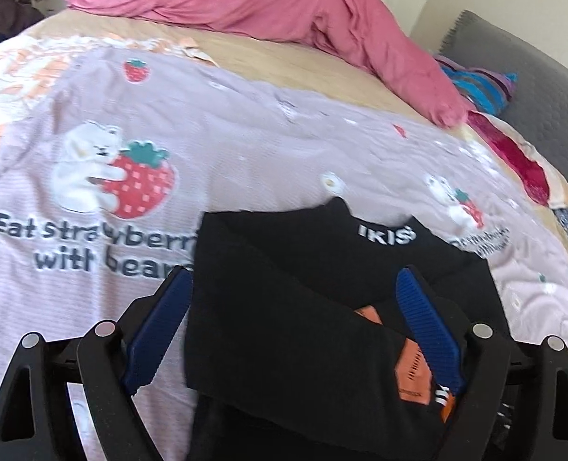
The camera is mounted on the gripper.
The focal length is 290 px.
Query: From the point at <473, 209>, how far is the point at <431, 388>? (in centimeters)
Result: Roughly 43.1 centimeters.
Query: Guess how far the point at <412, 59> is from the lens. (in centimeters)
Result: It's 87.4 centimeters away.
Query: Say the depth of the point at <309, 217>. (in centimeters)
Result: The point at <309, 217> sits about 32.5 centimeters away.
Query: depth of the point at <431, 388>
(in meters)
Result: 0.226 meters, roughly.
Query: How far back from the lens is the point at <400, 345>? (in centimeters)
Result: Around 25.0 centimeters.
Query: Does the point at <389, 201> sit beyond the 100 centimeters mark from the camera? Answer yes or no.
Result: No
